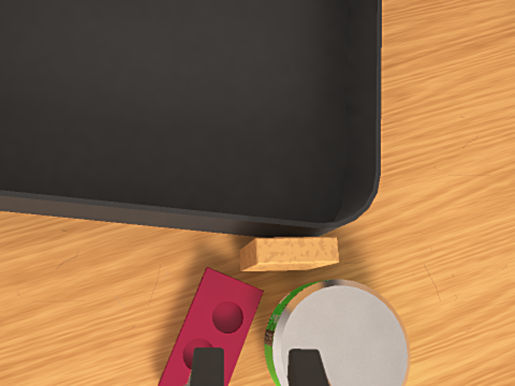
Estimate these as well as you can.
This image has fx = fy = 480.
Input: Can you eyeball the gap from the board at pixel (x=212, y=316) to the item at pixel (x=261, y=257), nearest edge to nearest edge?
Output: 0.007 m
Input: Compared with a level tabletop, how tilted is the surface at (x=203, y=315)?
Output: 0 degrees
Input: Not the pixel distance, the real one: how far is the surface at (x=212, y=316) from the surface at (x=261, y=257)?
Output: 0.072 m
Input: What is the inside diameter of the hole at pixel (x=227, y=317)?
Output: 0.020 m
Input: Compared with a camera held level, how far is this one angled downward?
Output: 74 degrees
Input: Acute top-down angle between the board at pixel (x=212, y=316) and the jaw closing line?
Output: 68 degrees
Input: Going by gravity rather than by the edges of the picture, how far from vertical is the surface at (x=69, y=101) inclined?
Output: 90 degrees
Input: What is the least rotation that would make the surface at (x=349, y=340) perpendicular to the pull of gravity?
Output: 0 degrees
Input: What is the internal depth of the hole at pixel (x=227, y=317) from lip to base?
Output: 0.006 m
